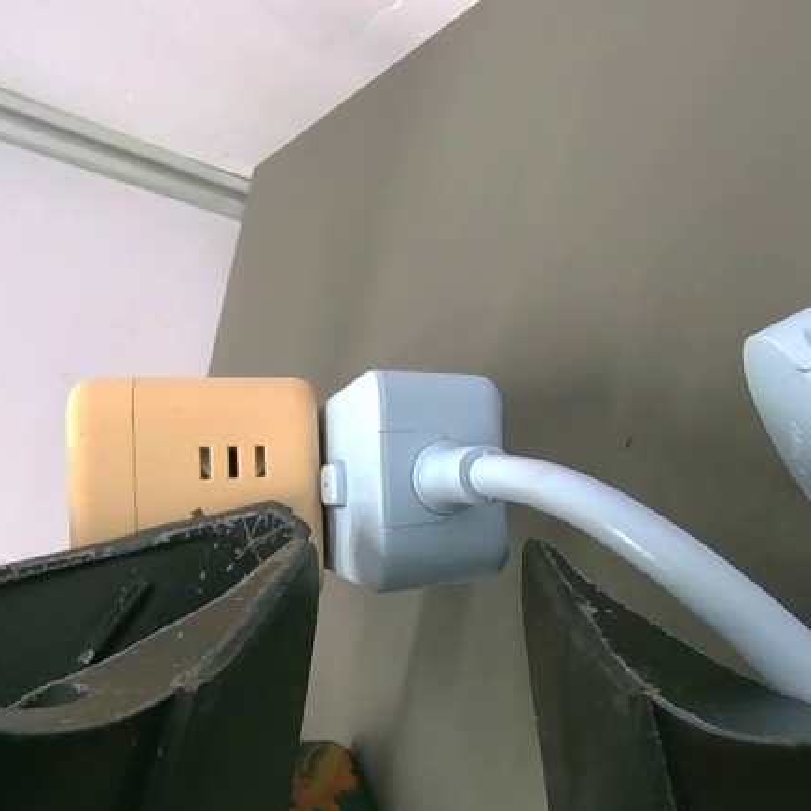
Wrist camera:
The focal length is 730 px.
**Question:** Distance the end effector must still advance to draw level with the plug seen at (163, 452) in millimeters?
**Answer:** 25 mm.

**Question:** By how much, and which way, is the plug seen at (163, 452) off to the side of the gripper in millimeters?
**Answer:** Left: 58 mm.

